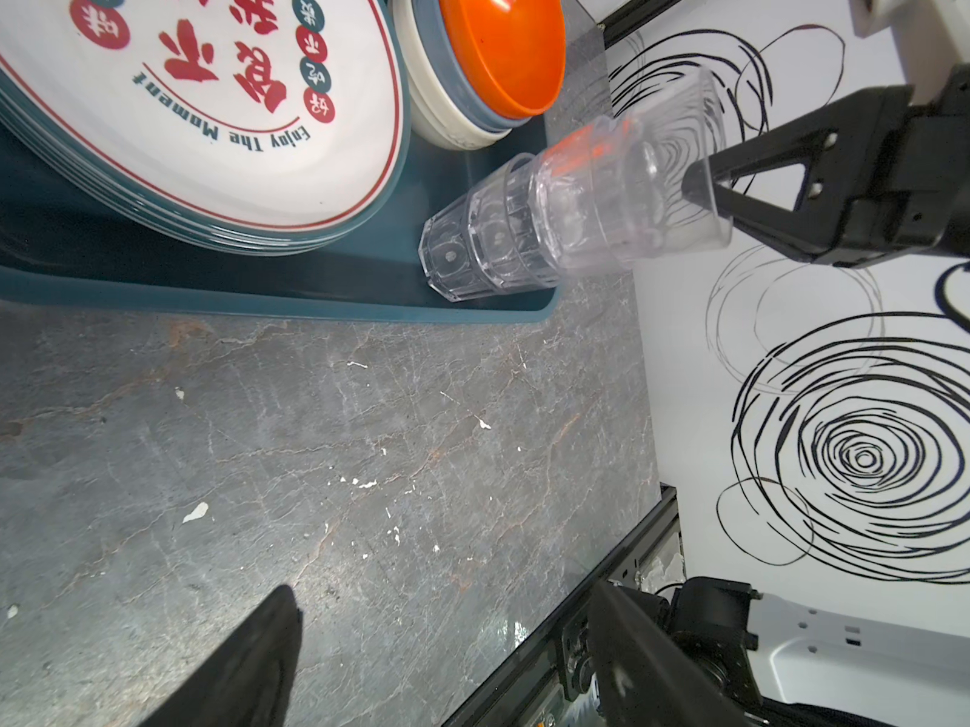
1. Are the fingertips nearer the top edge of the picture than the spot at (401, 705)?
Yes.
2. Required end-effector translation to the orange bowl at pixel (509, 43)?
Right: 49 mm / up: 152 mm / forward: 295 mm.
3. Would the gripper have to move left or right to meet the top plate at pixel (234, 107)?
Left.
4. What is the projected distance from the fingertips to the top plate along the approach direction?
About 171 mm.
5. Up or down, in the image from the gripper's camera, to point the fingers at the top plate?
Up.
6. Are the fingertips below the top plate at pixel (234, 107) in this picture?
Yes.
